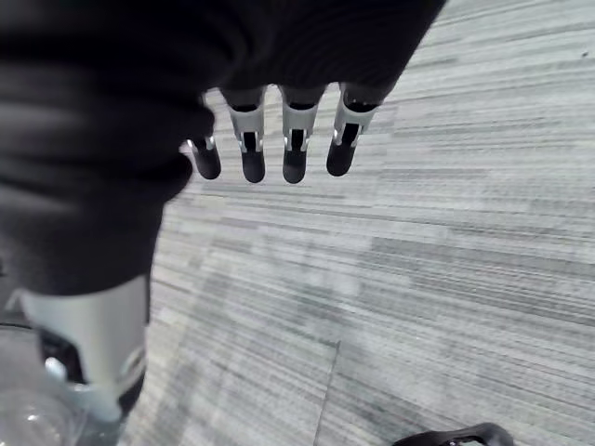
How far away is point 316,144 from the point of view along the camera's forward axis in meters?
0.684

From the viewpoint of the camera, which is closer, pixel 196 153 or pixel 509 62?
pixel 196 153

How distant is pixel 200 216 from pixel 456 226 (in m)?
0.637

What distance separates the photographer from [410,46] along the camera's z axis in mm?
74

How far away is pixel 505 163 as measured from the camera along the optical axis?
1.509ft

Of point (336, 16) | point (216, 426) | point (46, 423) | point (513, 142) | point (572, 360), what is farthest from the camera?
point (216, 426)

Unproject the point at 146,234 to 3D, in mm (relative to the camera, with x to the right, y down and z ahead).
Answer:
(-35, -1, 70)

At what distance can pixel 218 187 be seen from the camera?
0.827 metres

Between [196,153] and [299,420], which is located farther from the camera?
[299,420]

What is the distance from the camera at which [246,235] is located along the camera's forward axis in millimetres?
708

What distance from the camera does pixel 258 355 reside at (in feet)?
1.907

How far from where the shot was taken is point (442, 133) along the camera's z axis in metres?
0.529

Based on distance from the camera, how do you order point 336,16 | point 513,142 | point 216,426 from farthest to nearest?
point 216,426
point 513,142
point 336,16

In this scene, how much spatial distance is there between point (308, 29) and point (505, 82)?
61.6 centimetres

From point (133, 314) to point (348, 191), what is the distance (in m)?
0.553

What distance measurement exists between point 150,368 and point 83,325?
2.566 feet

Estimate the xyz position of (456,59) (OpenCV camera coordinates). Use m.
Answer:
(0.324, -0.354, 0.567)

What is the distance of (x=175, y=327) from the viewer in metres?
0.733

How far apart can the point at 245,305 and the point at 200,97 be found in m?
0.607

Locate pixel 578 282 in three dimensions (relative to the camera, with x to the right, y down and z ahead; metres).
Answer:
(0.368, 0.053, 0.370)

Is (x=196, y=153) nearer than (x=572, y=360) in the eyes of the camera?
Yes

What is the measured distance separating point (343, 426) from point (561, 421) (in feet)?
0.904

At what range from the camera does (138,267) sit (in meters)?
0.073
